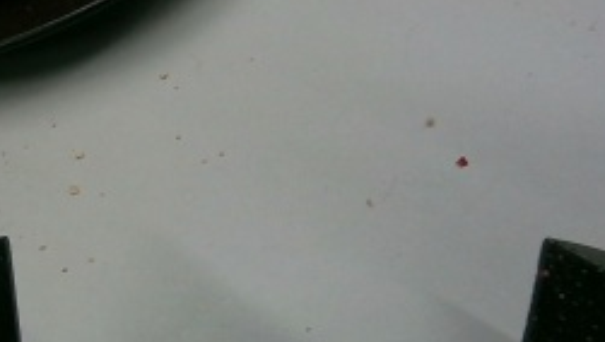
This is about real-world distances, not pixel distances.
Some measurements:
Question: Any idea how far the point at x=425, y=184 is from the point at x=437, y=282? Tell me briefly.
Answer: 2.8 centimetres or so.

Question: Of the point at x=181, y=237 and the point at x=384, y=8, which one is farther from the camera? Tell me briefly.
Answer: The point at x=384, y=8 is farther.

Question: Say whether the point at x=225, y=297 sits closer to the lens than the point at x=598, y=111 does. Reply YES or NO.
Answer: YES.

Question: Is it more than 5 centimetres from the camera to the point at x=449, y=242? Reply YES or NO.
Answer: YES.

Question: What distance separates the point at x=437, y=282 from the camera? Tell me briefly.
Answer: 12.3 centimetres or so.

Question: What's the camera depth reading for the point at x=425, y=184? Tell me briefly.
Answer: Approximately 13.9 centimetres.

